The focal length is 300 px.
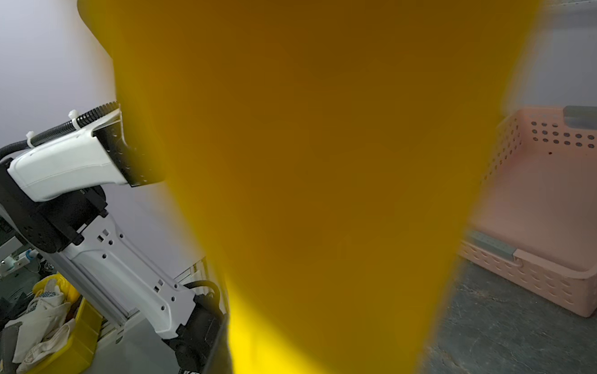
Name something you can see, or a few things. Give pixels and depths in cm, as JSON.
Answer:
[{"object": "pink basket", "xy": [585, 133], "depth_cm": 55.4}]

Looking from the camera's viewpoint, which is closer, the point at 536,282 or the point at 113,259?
the point at 113,259

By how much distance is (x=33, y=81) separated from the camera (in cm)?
52.8

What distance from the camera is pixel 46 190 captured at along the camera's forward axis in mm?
296

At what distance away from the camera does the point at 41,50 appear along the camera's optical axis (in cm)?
51.6

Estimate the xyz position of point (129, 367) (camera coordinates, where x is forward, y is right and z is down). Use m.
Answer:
(0.635, -0.364, 0.360)

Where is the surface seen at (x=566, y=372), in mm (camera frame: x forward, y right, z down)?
(389, 281, 183)

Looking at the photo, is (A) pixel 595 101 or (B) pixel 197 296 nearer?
(B) pixel 197 296

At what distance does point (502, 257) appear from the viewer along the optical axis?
17.32 inches

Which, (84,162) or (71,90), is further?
(71,90)

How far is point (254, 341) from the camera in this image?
2.63 inches

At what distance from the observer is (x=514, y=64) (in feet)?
0.223

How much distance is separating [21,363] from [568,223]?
1037 mm

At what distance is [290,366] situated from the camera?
2.47 inches

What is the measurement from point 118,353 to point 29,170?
558 millimetres

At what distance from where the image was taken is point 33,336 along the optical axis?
2.051ft

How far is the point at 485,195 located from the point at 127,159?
1.942 feet

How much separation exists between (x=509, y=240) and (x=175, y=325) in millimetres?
510
